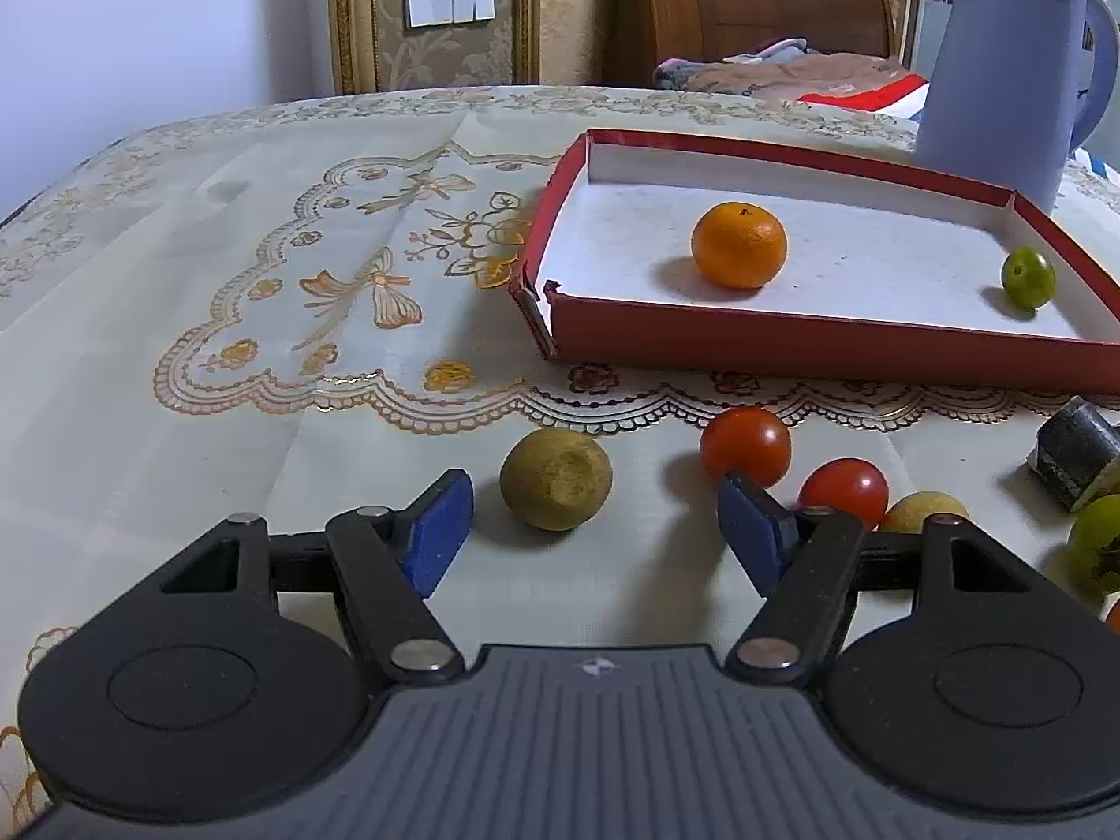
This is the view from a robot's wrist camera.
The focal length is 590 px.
(1) Grasp planning: width of the tan round fruit at (554, 479)? Measure in millimetres. A rough figure will do. Answer in a sentence.
Solution: The real width of the tan round fruit at (554, 479) is roughly 29 millimetres.
(2) Can you tell me whether the red tray or the green fruit at (1028, 277) is closer to the camera? Answer in a sentence.
Solution: Out of the red tray and the green fruit at (1028, 277), closest to the camera is the red tray.
(3) From where this photo was taken, how far away is the lilac kettle? Measure in millimetres. A rough figure will do. Answer in a sentence.
Solution: From where the picture was taken, the lilac kettle is about 352 millimetres away.
(4) In terms of depth, which comes first from the camera: the tan round fruit at (554, 479) or the embroidered cloth? Answer in a sentence.
Solution: Comparing how far the tan round fruit at (554, 479) and the embroidered cloth are from the camera, the nearer is the tan round fruit.
